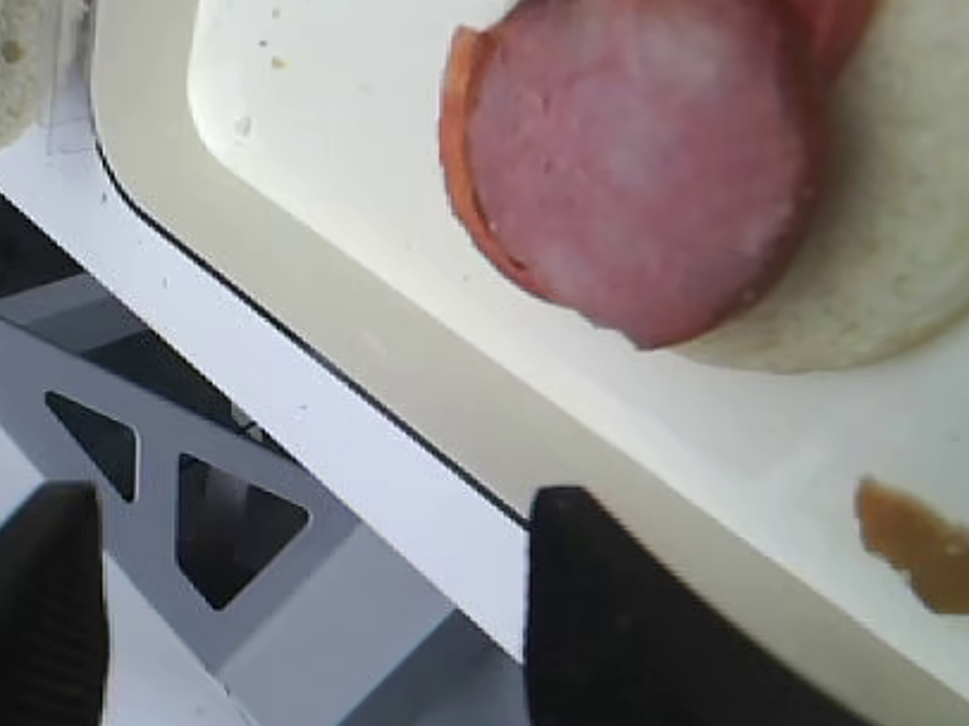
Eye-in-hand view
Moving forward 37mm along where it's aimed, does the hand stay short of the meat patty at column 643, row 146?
yes
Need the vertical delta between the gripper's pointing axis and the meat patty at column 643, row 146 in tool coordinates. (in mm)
up by 27mm
